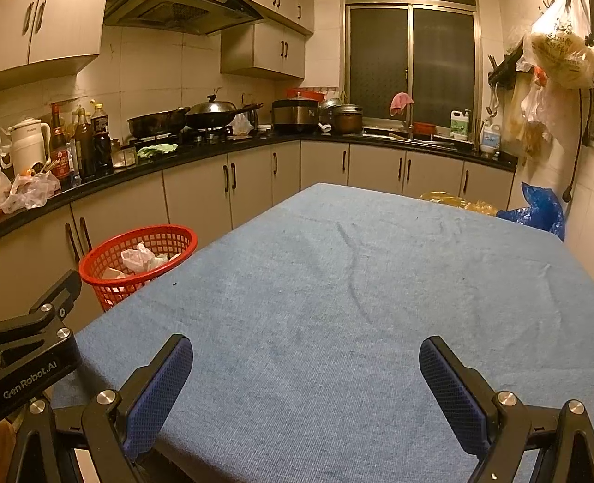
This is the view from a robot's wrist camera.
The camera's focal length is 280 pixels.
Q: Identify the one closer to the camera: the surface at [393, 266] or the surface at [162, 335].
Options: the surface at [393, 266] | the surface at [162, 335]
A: the surface at [162, 335]
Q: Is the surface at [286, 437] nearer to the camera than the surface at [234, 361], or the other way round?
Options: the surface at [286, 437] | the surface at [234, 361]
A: the surface at [286, 437]
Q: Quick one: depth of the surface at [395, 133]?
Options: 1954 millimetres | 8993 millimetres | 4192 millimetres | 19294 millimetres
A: 1954 millimetres
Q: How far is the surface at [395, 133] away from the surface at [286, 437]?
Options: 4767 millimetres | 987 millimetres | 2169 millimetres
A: 2169 millimetres
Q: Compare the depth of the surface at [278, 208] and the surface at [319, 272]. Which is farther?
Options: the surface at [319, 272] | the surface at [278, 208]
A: the surface at [278, 208]
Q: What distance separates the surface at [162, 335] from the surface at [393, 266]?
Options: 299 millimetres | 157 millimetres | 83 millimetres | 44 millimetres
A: 299 millimetres
